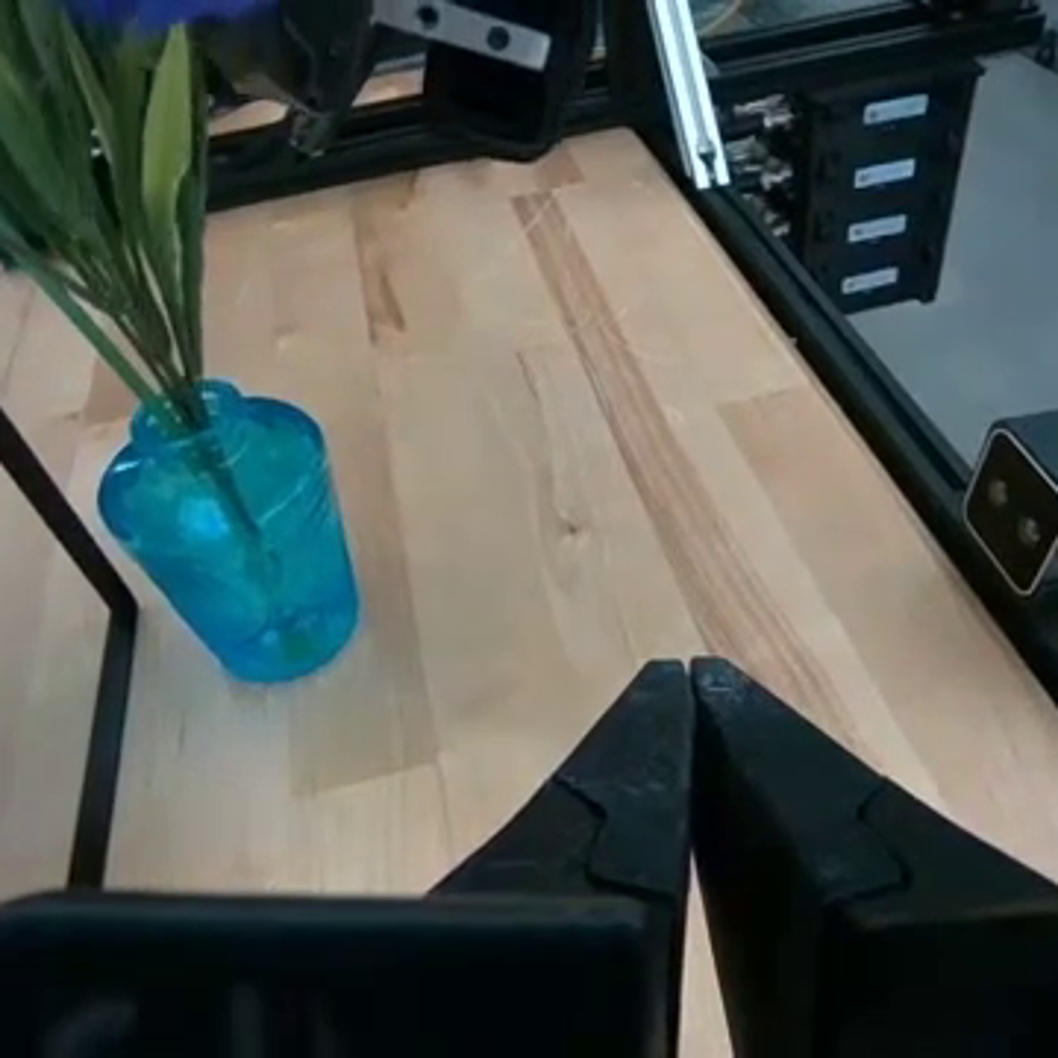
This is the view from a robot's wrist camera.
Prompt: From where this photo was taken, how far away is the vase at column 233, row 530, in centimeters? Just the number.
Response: 28.5

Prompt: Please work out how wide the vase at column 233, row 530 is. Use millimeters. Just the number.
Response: 63

